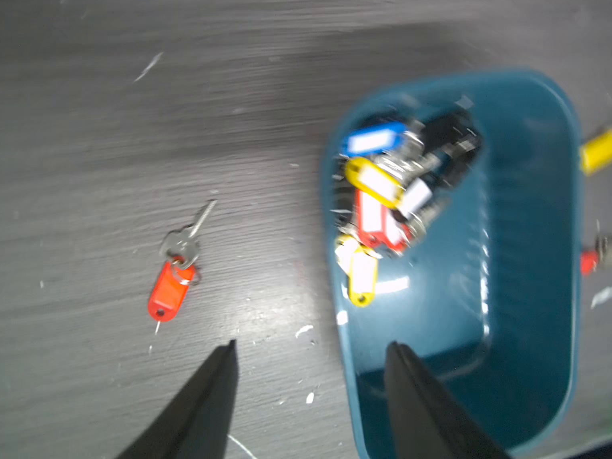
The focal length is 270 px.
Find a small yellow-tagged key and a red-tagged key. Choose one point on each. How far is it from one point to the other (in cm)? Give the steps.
Small yellow-tagged key: at (370, 179), depth: about 19.6 cm
Red-tagged key: at (172, 284), depth: about 19.7 cm
Difference across the image: about 16.2 cm
Depth difference = 19.7 - 19.6 = 0.1 cm
Total distance = sqrt(difference across the image^2 + depth difference^2) = sqrt(16.2^2 + 0.1^2) = 16.2 cm
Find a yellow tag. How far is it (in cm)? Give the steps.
Location: (602, 151)
Opposite edges: (593, 138), (609, 163)
Size in pixels = sqrt((609 - 593)^2 + (163 - 138)^2) = 30 px
True size: about 2.7 cm
Distance = focal length * true size / size in pixels = 270 * 2.7 / 30 = 24.3 cm
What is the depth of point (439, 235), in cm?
22.7
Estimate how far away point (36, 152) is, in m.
0.174
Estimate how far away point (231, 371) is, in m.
0.091
